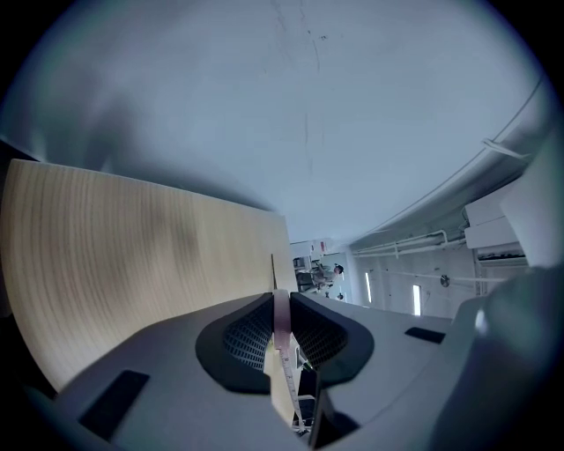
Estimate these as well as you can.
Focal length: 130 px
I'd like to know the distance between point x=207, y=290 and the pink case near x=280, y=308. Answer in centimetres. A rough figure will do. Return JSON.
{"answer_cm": 15}

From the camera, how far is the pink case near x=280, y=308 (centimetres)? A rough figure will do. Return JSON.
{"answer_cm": 10}

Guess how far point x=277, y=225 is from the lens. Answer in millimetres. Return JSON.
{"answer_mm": 704}

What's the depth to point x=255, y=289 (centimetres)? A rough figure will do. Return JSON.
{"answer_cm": 34}

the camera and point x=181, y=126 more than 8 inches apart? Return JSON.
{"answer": true}

